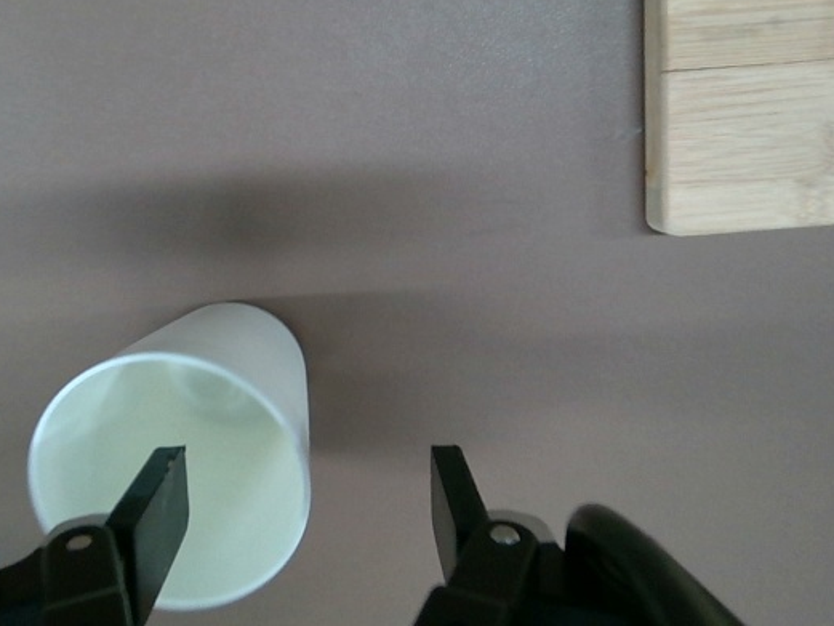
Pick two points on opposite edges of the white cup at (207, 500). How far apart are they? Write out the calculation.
Real size ≈ 7.6 cm
Edges: (122, 352), (257, 588)
Size in pixels = sqrt((257 - 122)^2 + (588 - 352)^2) = 272 px
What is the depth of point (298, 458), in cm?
16.8
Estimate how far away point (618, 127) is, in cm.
21.8
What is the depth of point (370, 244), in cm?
23.0
